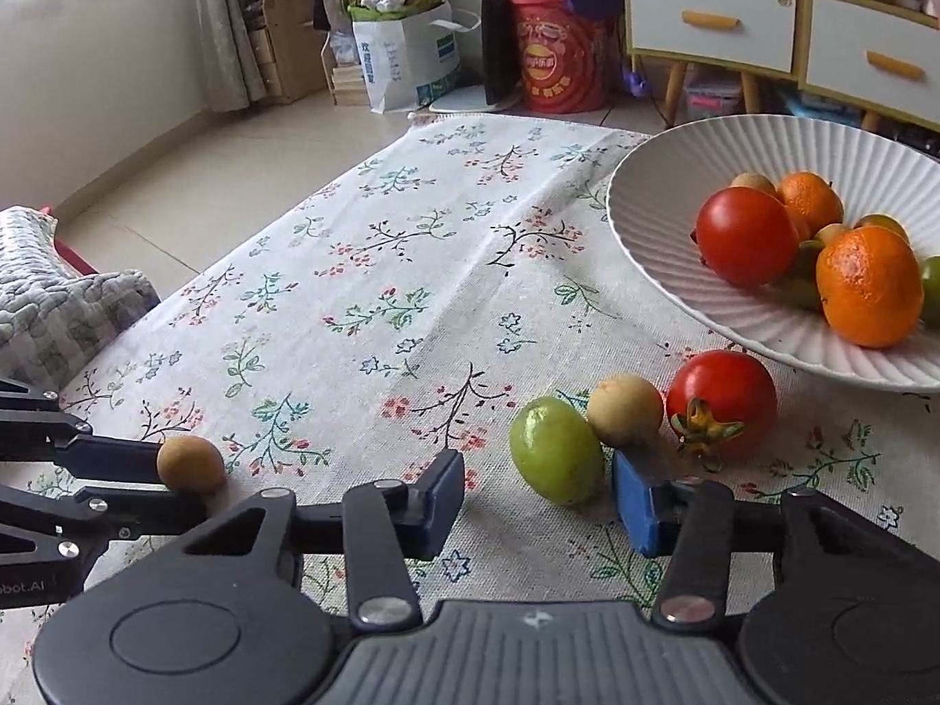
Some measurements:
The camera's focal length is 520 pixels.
### Work out which of the white ribbed bowl seen at (664, 182) and the green fruit seen at (553, 443) is closer to the camera.
green fruit

### how far away is the red tomato seen at (718, 390) from the camera in this shot
Measure in inches. Roughly is fine.
6

